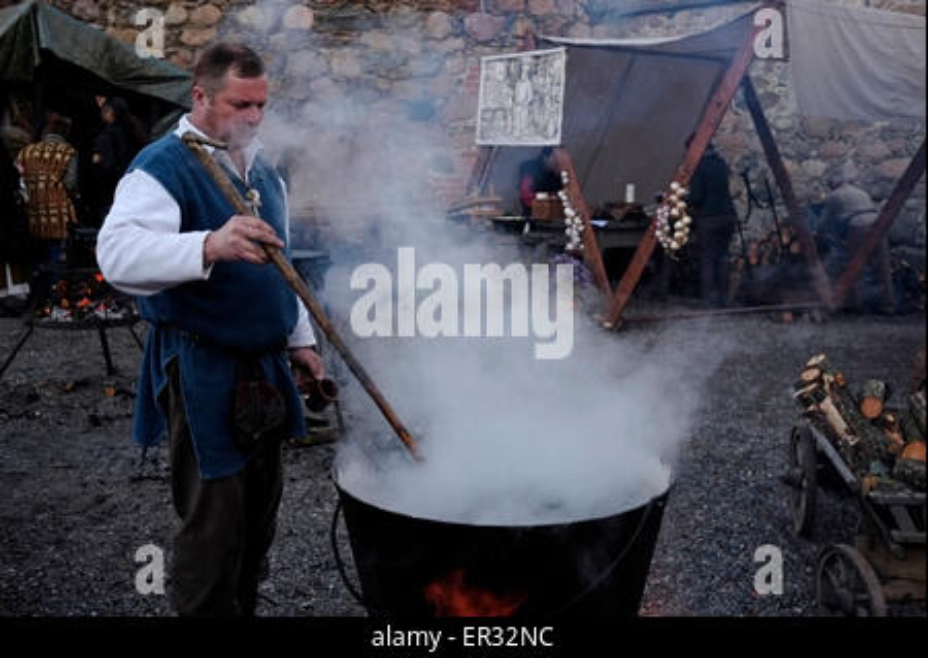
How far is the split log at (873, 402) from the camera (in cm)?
326.4
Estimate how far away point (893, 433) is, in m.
3.14
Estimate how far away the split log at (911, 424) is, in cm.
296.7
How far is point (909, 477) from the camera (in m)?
2.70
